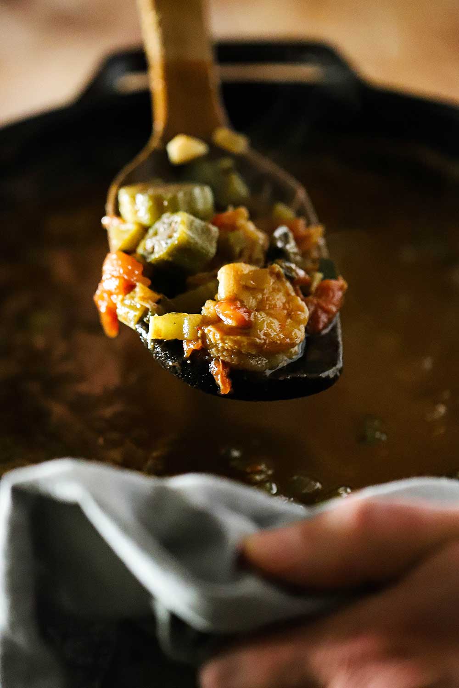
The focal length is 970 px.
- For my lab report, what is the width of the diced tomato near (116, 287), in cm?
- 1.5 cm.
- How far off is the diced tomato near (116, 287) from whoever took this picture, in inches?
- 12.0 in.
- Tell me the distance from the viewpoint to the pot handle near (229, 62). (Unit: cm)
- 46.6 cm.
